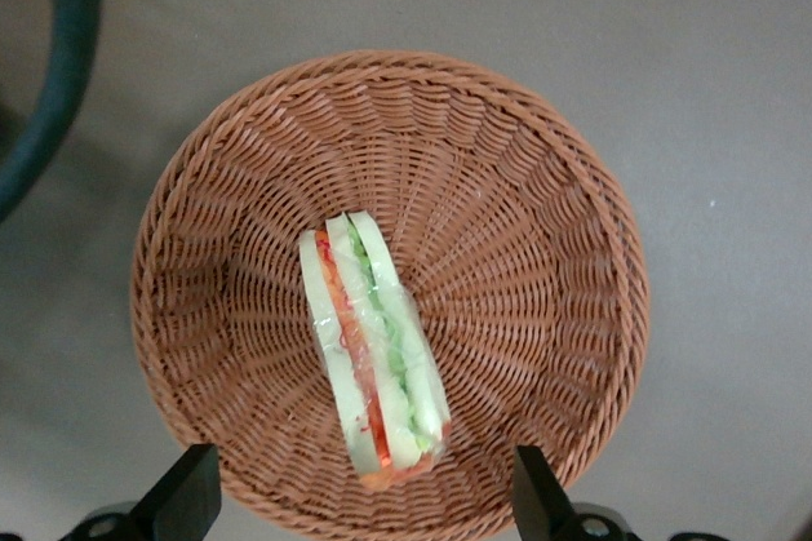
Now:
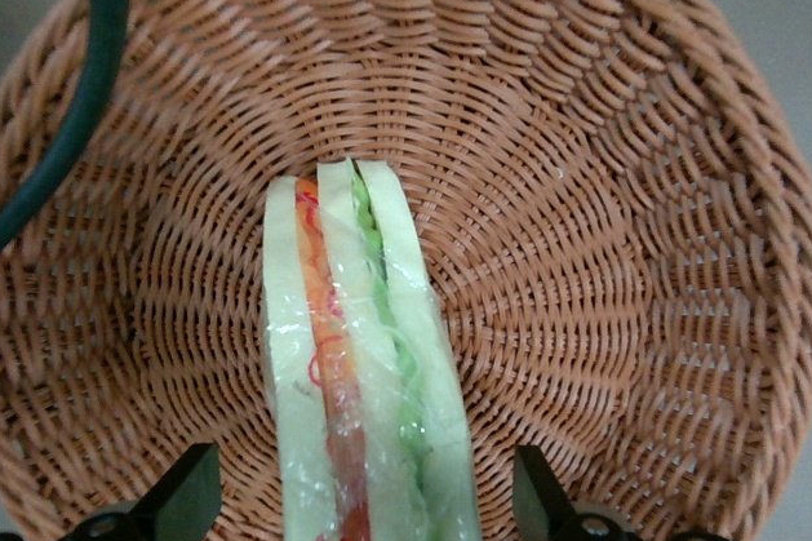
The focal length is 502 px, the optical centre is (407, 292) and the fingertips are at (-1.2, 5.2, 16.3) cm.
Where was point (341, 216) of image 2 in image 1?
[344, 251]
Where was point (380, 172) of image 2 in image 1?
[363, 220]
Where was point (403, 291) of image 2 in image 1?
[385, 289]
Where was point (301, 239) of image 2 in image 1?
[323, 269]
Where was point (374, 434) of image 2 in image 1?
[376, 366]
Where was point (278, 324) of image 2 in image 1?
[319, 320]
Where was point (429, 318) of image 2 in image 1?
[401, 302]
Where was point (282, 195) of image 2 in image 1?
[308, 243]
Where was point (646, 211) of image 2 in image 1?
[539, 207]
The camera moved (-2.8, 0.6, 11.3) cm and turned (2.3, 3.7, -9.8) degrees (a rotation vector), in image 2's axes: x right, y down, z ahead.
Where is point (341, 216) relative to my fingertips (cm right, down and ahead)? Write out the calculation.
Same point in image 1: (344, 251)
Lens distortion: small
Corrected for the turn = (344, 251) rotated by (-2.3, -3.7, 9.8) degrees = (317, 258)
Disparity in y = 258 - 216 = 42 px
Pixels from centre = 258 - 292 = -34 px
Depth = (focal length * move down - pixels from centre * move ahead) / disparity = (502 * 0.6 - (-34) * 11.3) / 42 = (301.2 - (-384.2)) / 42 = 685.4 / 42 = 16.3 cm
Right of the camera = (x - centre x) * depth / focal length = (341 - 407) * 16.3 / 502 = -2.1 cm
Down from the camera = (y - centre y) * depth / focal length = (216 - 292) * 16.3 / 502 = -2.5 cm
Offset = (right, down, depth) - fingertips = (-2.1, -2.5, 16.3) - (-1.2, 5.2, 16.3) = (-0.9, -7.7, 0.0) cm
Would the fingertips close on that exact spot? no
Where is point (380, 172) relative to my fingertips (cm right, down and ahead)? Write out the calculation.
Same point in image 1: (363, 220)
Lens distortion: small
Corrected for the turn = (363, 220) rotated by (-2.3, -3.7, 9.8) degrees = (342, 231)
Disparity in y = 231 - 172 = 59 px
Pixels from centre = 231 - 292 = -61 px
Depth = (focal length * move down - pixels from centre * move ahead) / disparity = (502 * 0.6 - (-61) * 11.3) / 59 = (301.2 - (-689.3)) / 59 = 990.5 / 59 = 16.8 cm
Right of the camera = (x - centre x) * depth / focal length = (380 - 407) * 16.8 / 502 = -0.9 cm
Down from the camera = (y - centre y) * depth / focal length = (172 - 292) * 16.8 / 502 = -4.0 cm
Offset = (right, down, depth) - fingertips = (-0.9, -4.0, 16.8) - (-1.2, 5.2, 16.3) = (0.3, -9.2, 0.5) cm
Would the fingertips close on that exact spot? no
